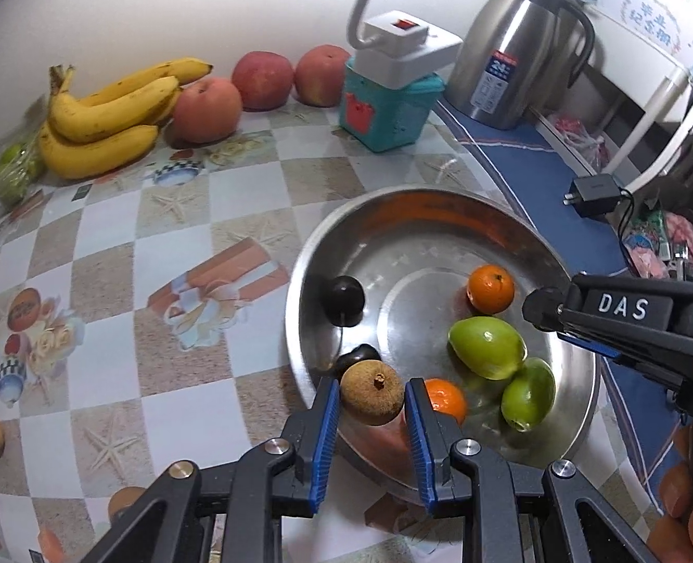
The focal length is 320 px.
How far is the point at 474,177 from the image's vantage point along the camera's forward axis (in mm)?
314

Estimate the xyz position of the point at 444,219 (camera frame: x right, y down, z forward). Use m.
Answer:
(0.080, -0.052, 0.253)

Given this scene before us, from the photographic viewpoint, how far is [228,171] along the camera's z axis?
264mm

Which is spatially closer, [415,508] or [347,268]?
[415,508]

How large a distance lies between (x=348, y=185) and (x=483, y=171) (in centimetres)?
16.5

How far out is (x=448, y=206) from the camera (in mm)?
248

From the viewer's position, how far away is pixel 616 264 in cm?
29.9

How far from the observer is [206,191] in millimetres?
249

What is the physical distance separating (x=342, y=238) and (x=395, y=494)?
0.161 meters

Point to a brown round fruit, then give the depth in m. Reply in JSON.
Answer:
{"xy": [372, 392], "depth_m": 0.109}

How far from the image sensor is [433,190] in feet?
0.791

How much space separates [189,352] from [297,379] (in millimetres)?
81

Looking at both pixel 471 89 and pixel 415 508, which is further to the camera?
pixel 471 89

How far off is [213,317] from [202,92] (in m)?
0.219

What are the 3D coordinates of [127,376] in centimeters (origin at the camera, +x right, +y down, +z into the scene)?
(-14.5, 5.9, 16.7)

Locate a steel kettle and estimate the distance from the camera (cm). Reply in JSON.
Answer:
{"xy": [524, 55], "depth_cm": 30.0}

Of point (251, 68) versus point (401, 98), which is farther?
point (251, 68)

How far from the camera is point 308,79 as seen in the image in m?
0.311

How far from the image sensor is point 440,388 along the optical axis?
16.7cm

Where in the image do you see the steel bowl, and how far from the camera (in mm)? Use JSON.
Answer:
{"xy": [305, 269], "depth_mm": 189}
